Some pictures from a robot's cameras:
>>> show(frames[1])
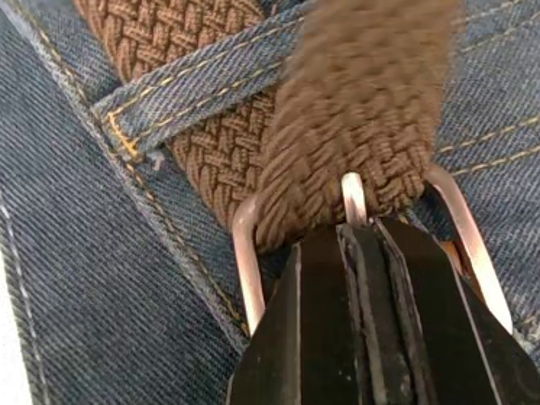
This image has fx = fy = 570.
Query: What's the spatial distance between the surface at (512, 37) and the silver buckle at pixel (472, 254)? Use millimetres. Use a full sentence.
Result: The 3D distance between the surface at (512, 37) and the silver buckle at pixel (472, 254) comes to 54 mm.
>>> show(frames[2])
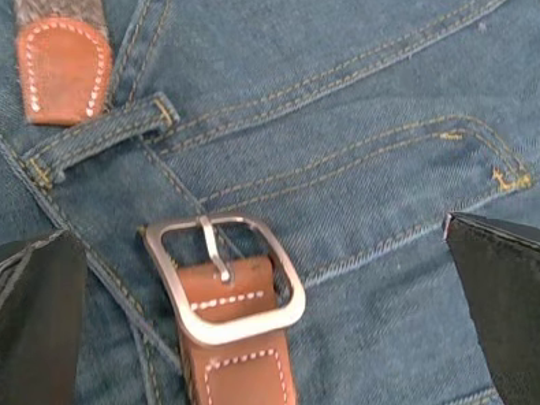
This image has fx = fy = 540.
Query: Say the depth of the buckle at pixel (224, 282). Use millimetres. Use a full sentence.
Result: The buckle at pixel (224, 282) lies at roughly 160 mm from the camera.
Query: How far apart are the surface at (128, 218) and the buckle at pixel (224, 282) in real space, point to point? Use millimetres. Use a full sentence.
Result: The real-world distance between the surface at (128, 218) and the buckle at pixel (224, 282) is approximately 38 mm.
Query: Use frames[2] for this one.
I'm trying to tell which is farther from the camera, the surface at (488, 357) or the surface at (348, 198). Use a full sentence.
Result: Between the surface at (488, 357) and the surface at (348, 198), the one lying at greater depth is the surface at (348, 198).
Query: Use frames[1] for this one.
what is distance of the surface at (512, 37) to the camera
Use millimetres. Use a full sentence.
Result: The picture puts the surface at (512, 37) at a depth of 114 mm.
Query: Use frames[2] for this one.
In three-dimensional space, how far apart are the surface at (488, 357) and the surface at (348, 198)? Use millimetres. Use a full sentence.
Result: A straight line from the surface at (488, 357) to the surface at (348, 198) would be 116 mm long.
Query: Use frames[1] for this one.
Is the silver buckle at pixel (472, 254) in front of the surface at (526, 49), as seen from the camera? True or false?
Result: True
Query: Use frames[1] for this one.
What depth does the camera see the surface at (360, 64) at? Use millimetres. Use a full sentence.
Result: Along the camera's viewing axis, the surface at (360, 64) is 83 mm out.
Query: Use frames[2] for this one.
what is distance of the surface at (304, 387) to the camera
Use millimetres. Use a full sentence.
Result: The range from the camera to the surface at (304, 387) is 175 mm.
